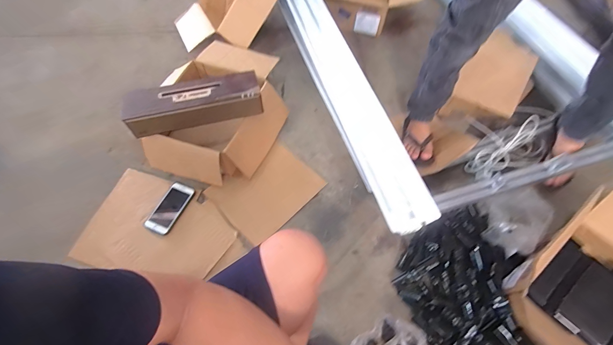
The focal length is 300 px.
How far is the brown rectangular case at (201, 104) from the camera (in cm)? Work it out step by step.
Opposite edges: (121, 116), (260, 90)
Actual size across the line of sight ≈ 41.5 cm
Size in pixels = √((260 − 121)² + (116 − 90)²) = 141 px
Distance = focal length × actual size ÷ size in pixels = 300 × 41.5 ÷ 141 = 88.3 cm
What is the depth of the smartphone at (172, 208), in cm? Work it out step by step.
Opposite edges: (186, 185), (153, 232)
Actual size across the line of sight ≈ 17.3 cm
Size in pixels = √((186 − 153)² + (232 − 185)²) = 57 px
Distance = focal length × actual size ÷ size in pixels = 300 × 17.3 ÷ 57 = 91.1 cm
